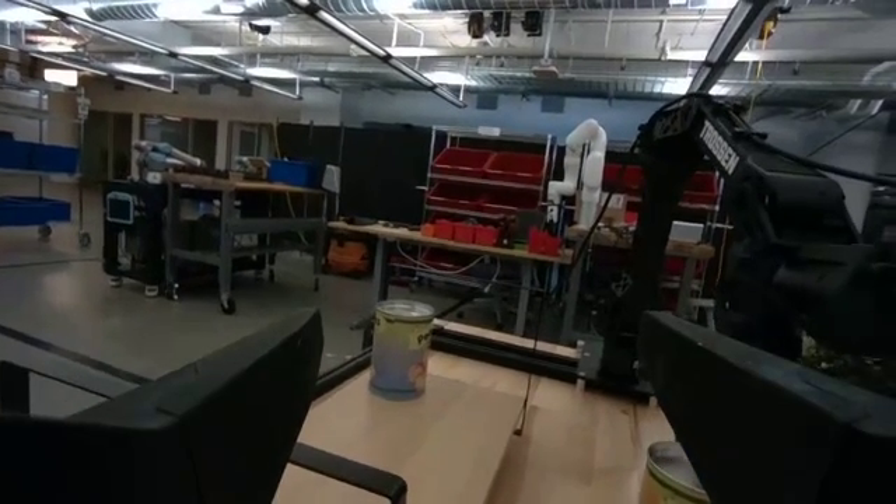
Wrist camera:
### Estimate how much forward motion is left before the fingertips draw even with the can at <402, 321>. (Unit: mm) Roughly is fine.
342mm

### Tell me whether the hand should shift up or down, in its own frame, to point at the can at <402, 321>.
Down

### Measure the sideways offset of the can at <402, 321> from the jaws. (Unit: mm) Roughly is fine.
Left by 64mm

